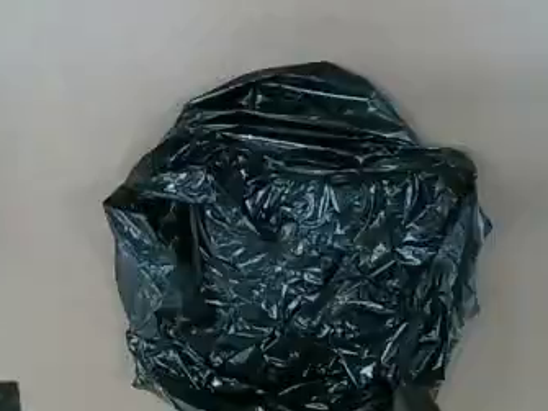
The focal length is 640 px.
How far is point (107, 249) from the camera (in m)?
0.61
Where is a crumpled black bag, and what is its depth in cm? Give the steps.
Pixel: (300, 262)
Edges: (148, 152), (443, 381)
Span in the image = sqrt((443 - 148)^2 + (381 - 152)^2) = 373 px
Actual span ≈ 33.3 cm
Distance = focal length * actual span / span in the image = 640 * 33.3 / 373 = 57.1 cm
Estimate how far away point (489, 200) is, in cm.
58.5
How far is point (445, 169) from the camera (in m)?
0.54
